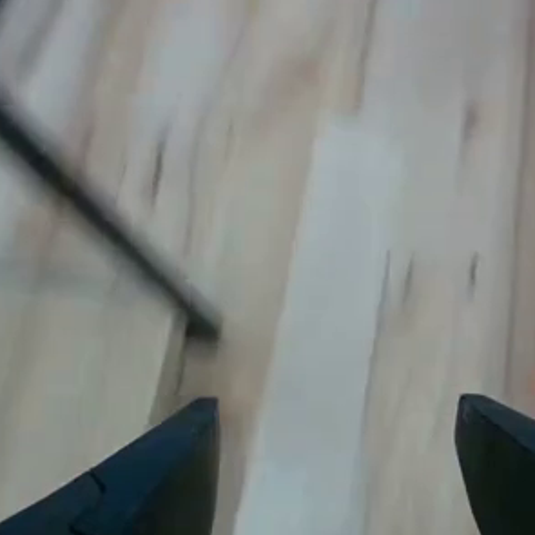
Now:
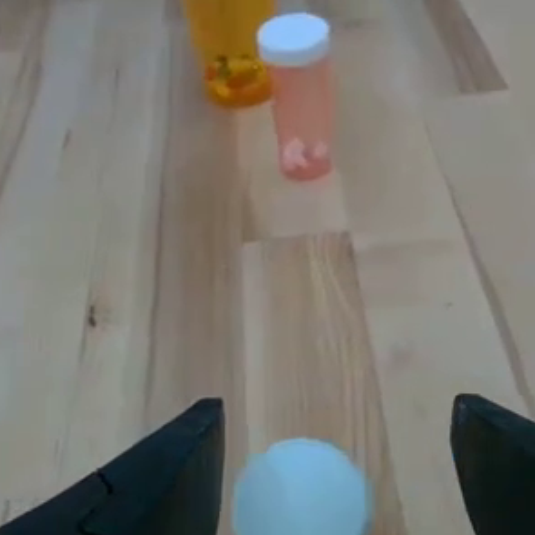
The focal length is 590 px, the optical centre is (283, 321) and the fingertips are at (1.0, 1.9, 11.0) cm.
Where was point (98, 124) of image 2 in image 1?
out of view
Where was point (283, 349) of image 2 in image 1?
out of view
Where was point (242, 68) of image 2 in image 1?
out of view
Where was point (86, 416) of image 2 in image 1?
[468, 220]
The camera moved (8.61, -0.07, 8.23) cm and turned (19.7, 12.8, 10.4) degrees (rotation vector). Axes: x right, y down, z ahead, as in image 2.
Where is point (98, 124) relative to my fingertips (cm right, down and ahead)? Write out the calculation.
In image 1: out of view, so can't triangulate
Depth ≈ 29.8 cm
Right of the camera = (x − centre x) × depth / focal length = (98 − 283) × 29.8 / 590 = -9.3 cm
Down from the camera = (y − centre y) × depth / focal length = (124 − 321) × 29.8 / 590 = -10.0 cm
From the fingertips = (right, down, depth) − fingertips = (-9.3, -10.0, 29.8) − (1.0, 1.9, 11.0) = (-10.3, -11.9, 18.8) cm
Between the fingers? no
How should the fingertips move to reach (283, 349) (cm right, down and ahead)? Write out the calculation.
In image 1: out of view, so can't triangulate
Depth ≈ 20.6 cm
Right of the camera = (x − centre x) × depth / focal length = (283 − 283) × 20.6 / 590 = 0.0 cm
Down from the camera = (y − centre y) × depth / focal length = (349 − 321) × 20.6 / 590 = 1.0 cm
From the fingertips = (right, down, depth) − fingertips = (0.0, 1.0, 20.6) − (1.0, 1.9, 11.0) = (-1.0, -0.9, 9.6) cm
Between the fingers? no
